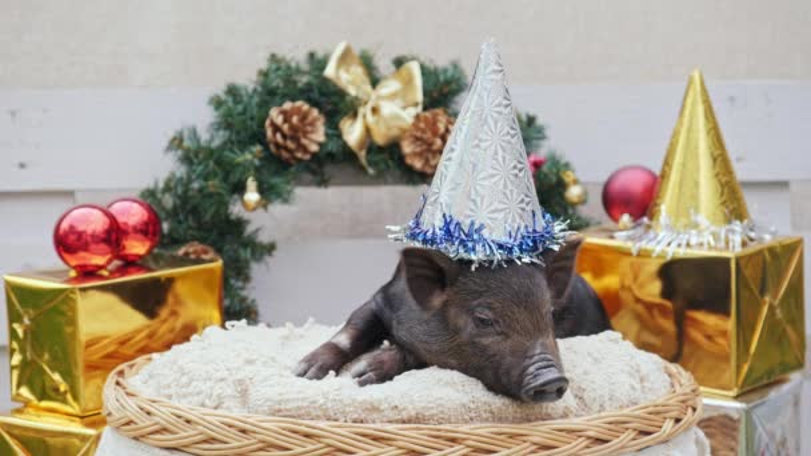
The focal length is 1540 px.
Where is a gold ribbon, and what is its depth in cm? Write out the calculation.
Pixel: (375, 102)
Opposite edges: (346, 42), (395, 140)
Size in the image = sqrt((395 - 346)^2 + (140 - 42)^2) = 110 px
Real size: about 11.8 cm
Depth = focal length * real size / size in the image = 1540 * 11.8 / 110 = 165.2 cm
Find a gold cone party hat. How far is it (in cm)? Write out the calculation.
Pixel: (696, 170)
Opposite edges: (694, 223), (696, 70)
Size in the image = sqrt((696 - 694)^2 + (223 - 70)^2) = 153 px
Real size: about 14.6 cm
Depth = focal length * real size / size in the image = 1540 * 14.6 / 153 = 147.0 cm
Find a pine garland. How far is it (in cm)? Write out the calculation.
Pixel: (250, 155)
Opposite edges: (158, 207), (530, 115)
Size in the image = sqrt((530 - 158)^2 + (207 - 115)^2) = 383 px
Real size: about 40.9 cm
Depth = focal length * real size / size in the image = 1540 * 40.9 / 383 = 164.5 cm
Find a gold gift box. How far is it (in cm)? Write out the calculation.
Pixel: (707, 306)
Opposite edges: (576, 268), (803, 335)
Size in the image = sqrt((803 - 576)^2 + (335 - 268)^2) = 237 px
Real size: about 22.0 cm
Depth = focal length * real size / size in the image = 1540 * 22.0 / 237 = 143.0 cm
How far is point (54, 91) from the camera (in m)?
1.788
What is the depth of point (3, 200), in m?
1.821
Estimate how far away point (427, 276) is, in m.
1.122
